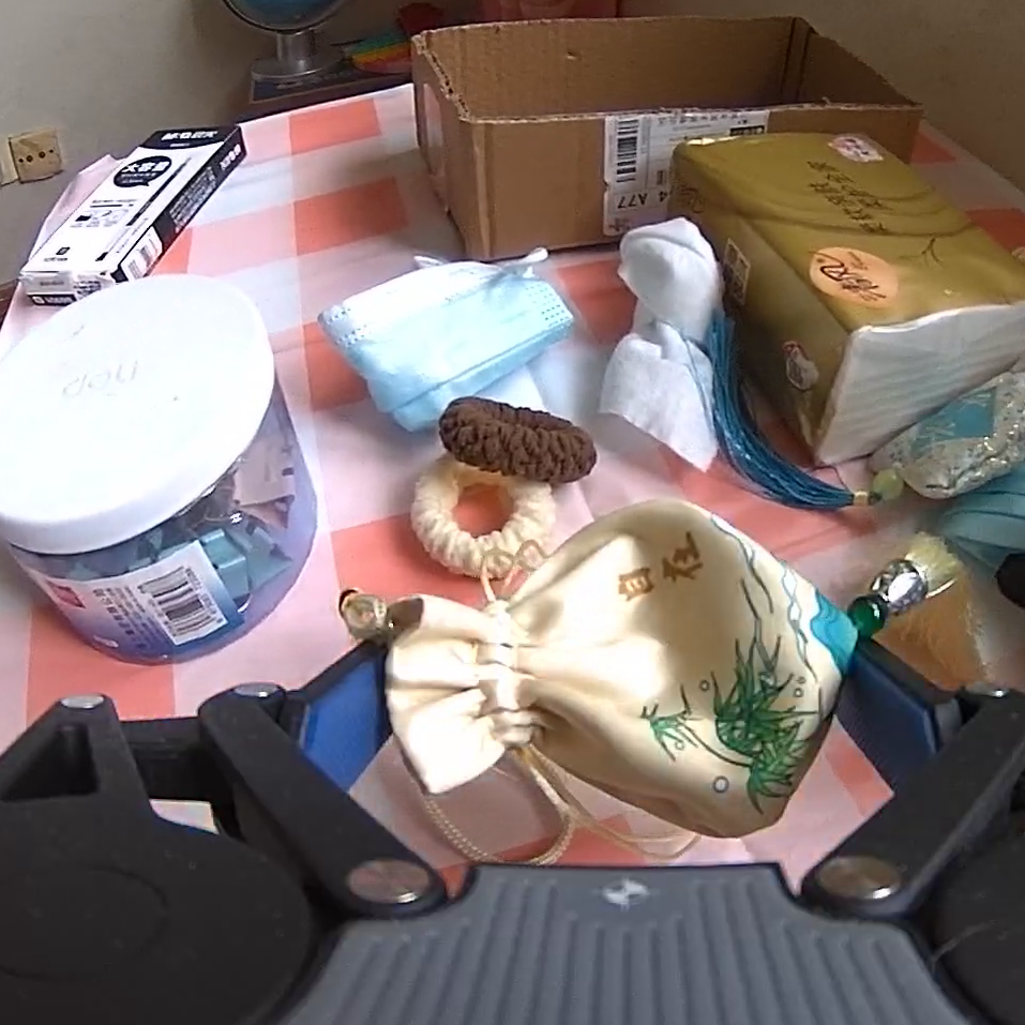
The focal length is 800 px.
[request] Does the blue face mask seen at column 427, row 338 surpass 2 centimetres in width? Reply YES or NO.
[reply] YES
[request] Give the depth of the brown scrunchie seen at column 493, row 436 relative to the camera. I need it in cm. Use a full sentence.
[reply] The z-distance from the camera to the brown scrunchie seen at column 493, row 436 is 22.2 centimetres.
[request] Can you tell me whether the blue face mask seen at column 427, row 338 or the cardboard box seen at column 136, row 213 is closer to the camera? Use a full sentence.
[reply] Comparing the blue face mask seen at column 427, row 338 and the cardboard box seen at column 136, row 213, the smaller distance from the camera belongs to the blue face mask.
